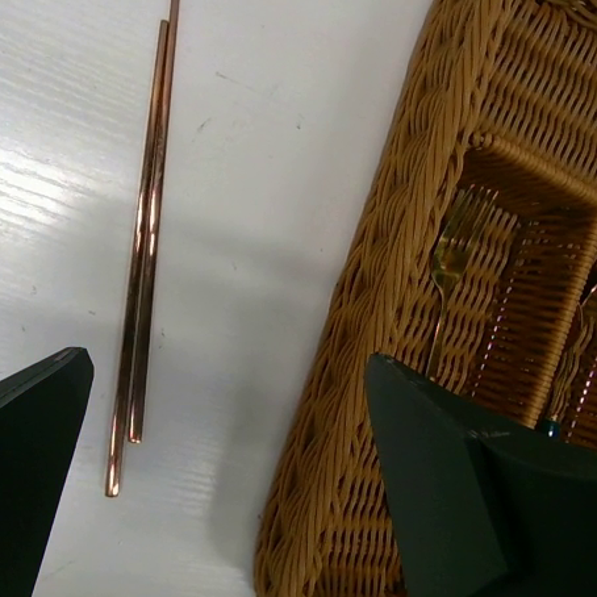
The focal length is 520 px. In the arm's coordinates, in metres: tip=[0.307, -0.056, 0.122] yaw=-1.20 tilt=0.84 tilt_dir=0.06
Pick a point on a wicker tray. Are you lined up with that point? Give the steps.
Wicker tray: pixel (531, 101)
Going straight down, the gripper lands at: (160, 317)
Gap right in the image ≈ 0.212 m
Gap up in the image ≈ 0.120 m
Image right, in the arm's axes = (cos(yaw), sin(yaw)) = (cos(-1.20), sin(-1.20)) = (0.362, -0.932)
Image up, in the arm's axes = (-sin(yaw), cos(yaw)) = (0.932, 0.362)
Move = gap right × image right + gap up × image up = 0.212 × (0.362, -0.932) + 0.120 × (0.932, 0.362) = (0.189, -0.154) m
Target = tip + move = (0.307, -0.056) + (0.189, -0.154) = (0.496, -0.210) m
Distance to move = √(0.189² + (-0.154)²) = 0.244 m
Lined up (within 0.02 m)? 0.244 ≥ 0.02, so no
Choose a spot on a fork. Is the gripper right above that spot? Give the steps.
Fork: pixel (474, 207)
Going straight down, the gripper lands at: (160, 317)
Gap right in the image ≈ 0.173 m
Gap up in the image ≈ 0.058 m
Image right, in the arm's axes = (cos(yaw), sin(yaw)) = (cos(-1.20), sin(-1.20)) = (0.362, -0.932)
Image up, in the arm's axes = (-sin(yaw), cos(yaw)) = (0.932, 0.362)
Move = gap right × image right + gap up × image up = 0.173 × (0.362, -0.932) + 0.058 × (0.932, 0.362) = (0.117, -0.140) m
Target = tip + move = (0.307, -0.056) + (0.117, -0.140) = (0.424, -0.196) m
Distance to move = √(0.117² + (-0.140)²) = 0.182 m
Lined up (within 0.02 m)? 0.182 ≥ 0.02, so no
